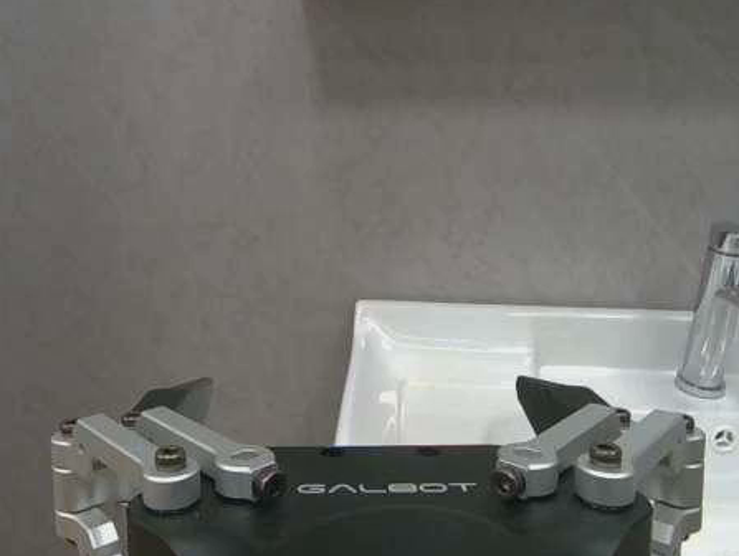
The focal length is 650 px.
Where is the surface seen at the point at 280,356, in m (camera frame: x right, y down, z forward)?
(-0.117, 0.102, 0.854)

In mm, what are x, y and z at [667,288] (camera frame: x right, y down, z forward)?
(357, 12, 805)

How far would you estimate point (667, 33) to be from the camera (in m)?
0.717

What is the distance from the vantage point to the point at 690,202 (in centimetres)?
77.2

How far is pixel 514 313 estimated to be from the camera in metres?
0.793

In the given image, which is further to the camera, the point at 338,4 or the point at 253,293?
the point at 253,293

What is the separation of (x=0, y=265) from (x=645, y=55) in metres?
0.833

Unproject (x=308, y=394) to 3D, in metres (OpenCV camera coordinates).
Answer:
(-0.082, 0.153, 0.869)

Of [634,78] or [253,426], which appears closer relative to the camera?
[634,78]

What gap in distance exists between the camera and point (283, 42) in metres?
0.734

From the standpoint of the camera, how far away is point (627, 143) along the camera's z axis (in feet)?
2.473

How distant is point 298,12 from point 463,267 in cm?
35.8

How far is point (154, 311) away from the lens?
2.764ft

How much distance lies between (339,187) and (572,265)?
11.65 inches

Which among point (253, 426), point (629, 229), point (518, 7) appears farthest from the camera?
point (253, 426)

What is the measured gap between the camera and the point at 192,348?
2.808ft

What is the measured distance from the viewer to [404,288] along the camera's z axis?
815mm

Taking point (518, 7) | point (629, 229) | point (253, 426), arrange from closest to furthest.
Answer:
point (518, 7) → point (629, 229) → point (253, 426)

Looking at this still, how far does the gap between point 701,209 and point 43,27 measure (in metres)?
0.807

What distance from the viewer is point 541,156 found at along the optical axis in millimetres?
761

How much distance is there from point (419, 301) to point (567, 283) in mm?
181

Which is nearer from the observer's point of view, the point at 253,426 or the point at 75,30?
the point at 75,30

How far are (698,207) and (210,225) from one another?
1.909ft
